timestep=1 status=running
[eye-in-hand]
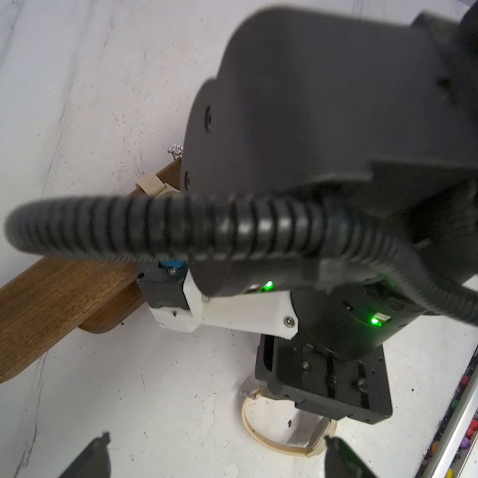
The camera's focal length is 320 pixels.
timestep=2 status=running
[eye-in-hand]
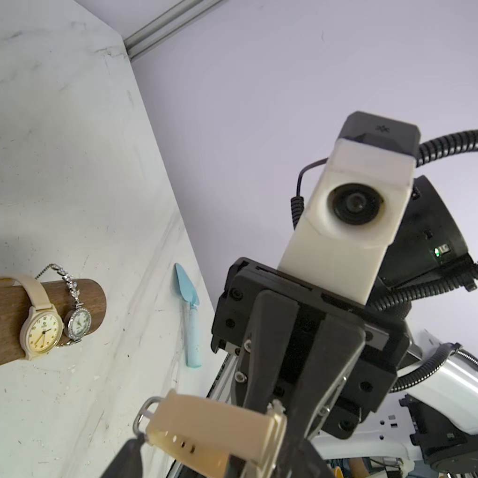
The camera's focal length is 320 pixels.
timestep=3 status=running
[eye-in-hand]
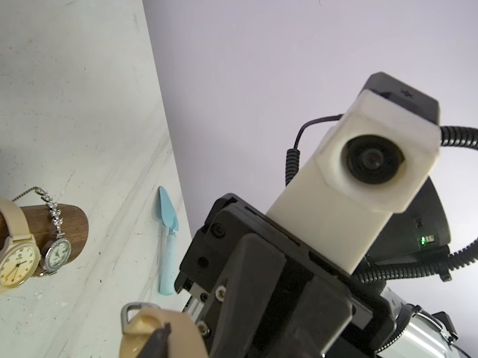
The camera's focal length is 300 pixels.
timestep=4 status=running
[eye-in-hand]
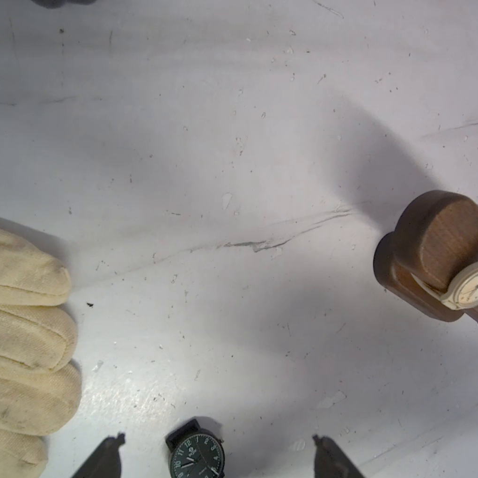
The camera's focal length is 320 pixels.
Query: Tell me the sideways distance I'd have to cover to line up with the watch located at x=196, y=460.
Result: left 1.8cm
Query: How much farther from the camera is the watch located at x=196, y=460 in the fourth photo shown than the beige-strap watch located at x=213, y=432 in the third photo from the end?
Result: 12.0cm
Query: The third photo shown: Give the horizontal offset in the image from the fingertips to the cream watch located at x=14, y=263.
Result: left 15.0cm
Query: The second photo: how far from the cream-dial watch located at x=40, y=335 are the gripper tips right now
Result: 19.5cm
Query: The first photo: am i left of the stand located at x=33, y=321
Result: no
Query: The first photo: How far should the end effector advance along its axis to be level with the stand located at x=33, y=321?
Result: 11.5cm
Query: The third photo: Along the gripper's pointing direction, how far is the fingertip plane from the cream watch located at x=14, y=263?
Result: 9.7cm
